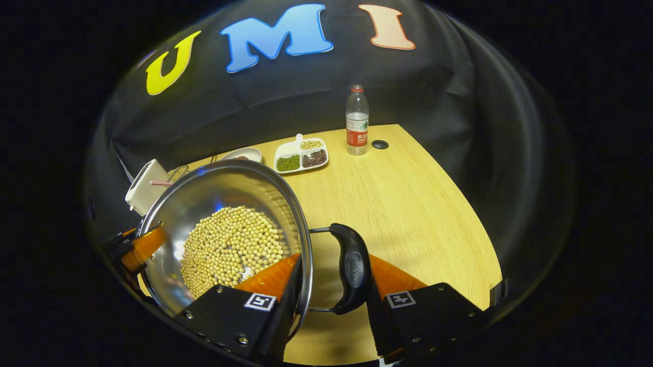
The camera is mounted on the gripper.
1. Which is further into the scene, the surface at (x=259, y=171) or the surface at (x=268, y=100)?
surface at (x=268, y=100)
